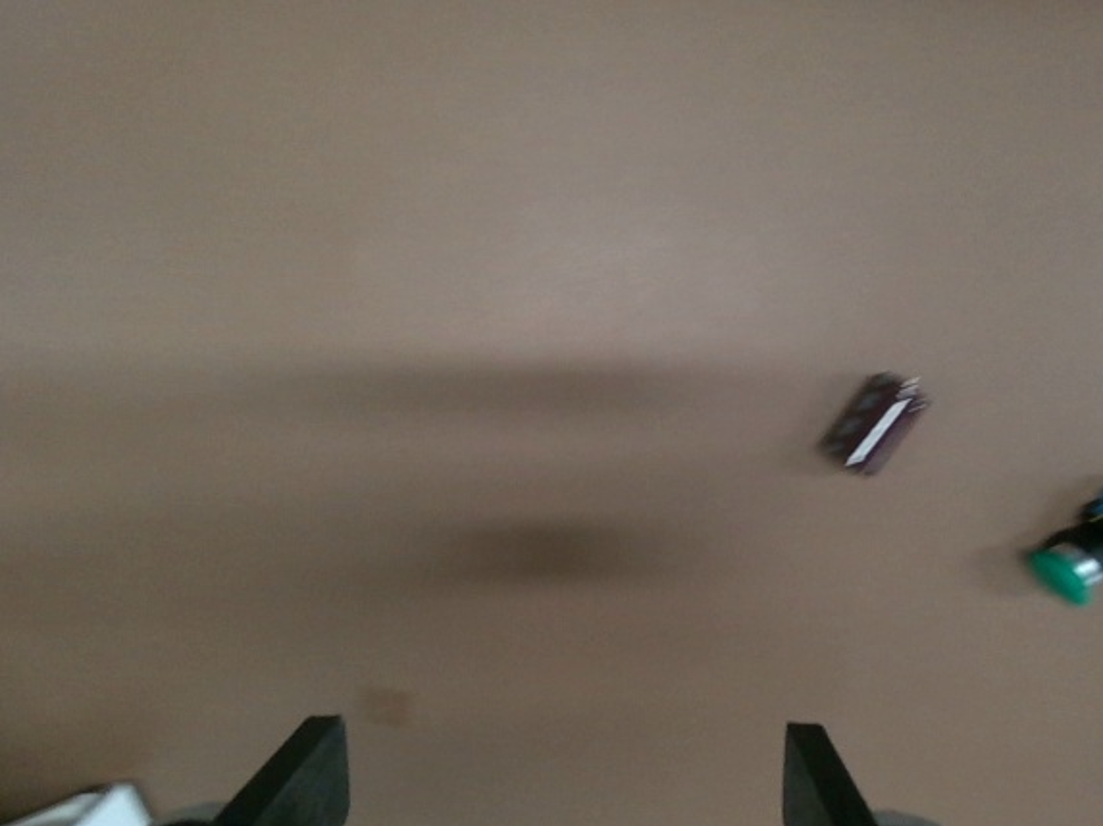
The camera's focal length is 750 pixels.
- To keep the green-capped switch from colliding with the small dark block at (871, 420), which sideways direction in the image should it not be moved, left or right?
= left
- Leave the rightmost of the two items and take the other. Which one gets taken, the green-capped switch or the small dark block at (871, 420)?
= the small dark block
